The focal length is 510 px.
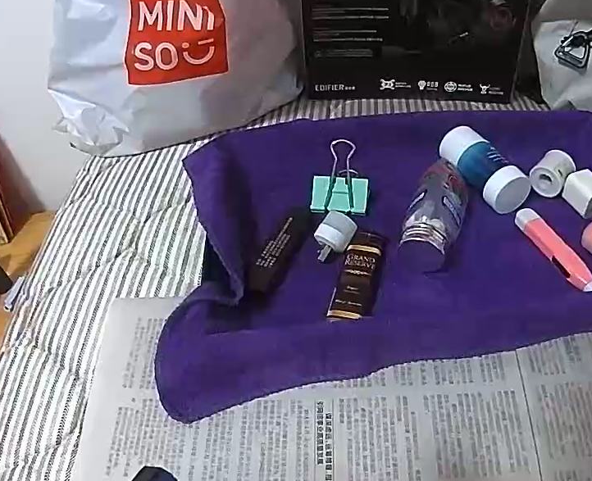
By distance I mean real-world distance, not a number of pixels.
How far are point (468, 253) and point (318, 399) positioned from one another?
0.15 metres

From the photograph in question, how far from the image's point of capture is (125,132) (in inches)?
17.89

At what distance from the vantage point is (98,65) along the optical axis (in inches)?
15.92

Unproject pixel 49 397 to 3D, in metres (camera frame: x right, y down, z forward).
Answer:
(-0.172, 0.096, 0.302)

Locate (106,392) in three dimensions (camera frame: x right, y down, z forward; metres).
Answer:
(-0.124, 0.091, 0.295)

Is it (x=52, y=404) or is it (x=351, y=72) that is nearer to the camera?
(x=52, y=404)

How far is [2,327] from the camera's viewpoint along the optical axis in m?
0.59

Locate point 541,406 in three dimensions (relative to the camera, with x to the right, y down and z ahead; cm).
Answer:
(13.9, 9.3, 25.0)

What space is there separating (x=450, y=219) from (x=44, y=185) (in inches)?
25.66

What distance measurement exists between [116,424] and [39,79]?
1.728 ft

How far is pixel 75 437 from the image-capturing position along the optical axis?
0.28 metres

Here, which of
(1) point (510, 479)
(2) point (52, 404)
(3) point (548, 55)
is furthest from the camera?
(3) point (548, 55)

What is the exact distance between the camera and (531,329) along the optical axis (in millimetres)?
268

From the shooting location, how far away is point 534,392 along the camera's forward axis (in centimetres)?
25.8

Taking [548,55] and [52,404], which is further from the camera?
[548,55]

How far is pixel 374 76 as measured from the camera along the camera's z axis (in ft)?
1.57

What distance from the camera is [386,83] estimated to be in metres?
0.48

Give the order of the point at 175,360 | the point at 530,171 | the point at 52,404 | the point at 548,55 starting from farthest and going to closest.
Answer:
the point at 548,55, the point at 530,171, the point at 52,404, the point at 175,360

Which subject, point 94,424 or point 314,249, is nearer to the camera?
point 94,424

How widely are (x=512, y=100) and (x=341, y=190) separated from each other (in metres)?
0.25

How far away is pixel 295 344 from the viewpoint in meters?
0.27

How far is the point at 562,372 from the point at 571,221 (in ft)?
0.45

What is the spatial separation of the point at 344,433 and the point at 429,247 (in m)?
0.13
